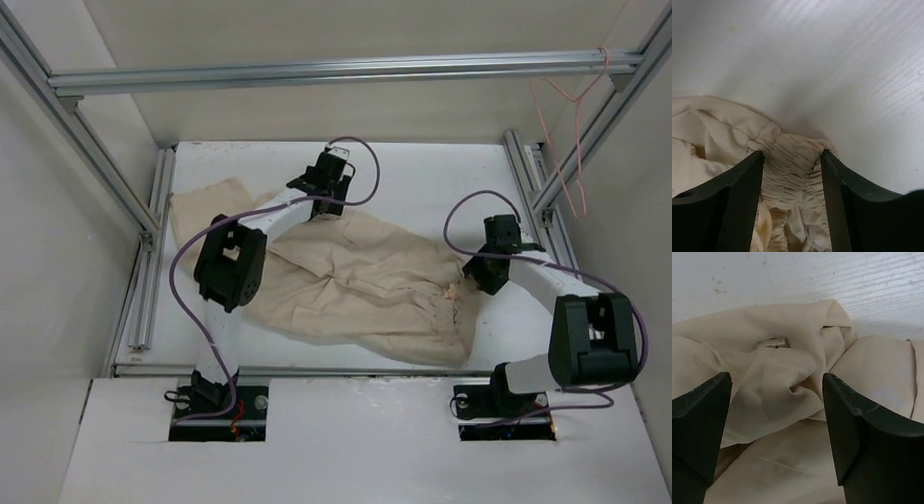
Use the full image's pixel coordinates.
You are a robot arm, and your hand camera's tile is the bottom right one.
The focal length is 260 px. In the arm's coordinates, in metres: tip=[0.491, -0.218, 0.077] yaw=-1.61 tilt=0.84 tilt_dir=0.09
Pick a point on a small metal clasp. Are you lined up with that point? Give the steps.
Small metal clasp: pixel (772, 344)
Spot straight below the gripper: (782, 376)
Offset right in the image ≈ -0.010 m
Offset up in the image ≈ 0.020 m
Image right, in the arm's axes = (cos(yaw), sin(yaw)) = (cos(-1.61), sin(-1.61)) = (-0.039, -0.999)
Image up, in the arm's axes = (-sin(yaw), cos(yaw)) = (0.999, -0.039)
Move = offset right × image right + offset up × image up = -0.010 × (-0.039, -0.999) + 0.020 × (0.999, -0.039) = (0.020, 0.009) m
New position = tip + move = (0.491, -0.218) + (0.020, 0.009) = (0.511, -0.209) m
Distance to move = √(0.020² + 0.009²) = 0.022 m
Lined up (within 0.02 m)? 0.022 ≥ 0.02, so no
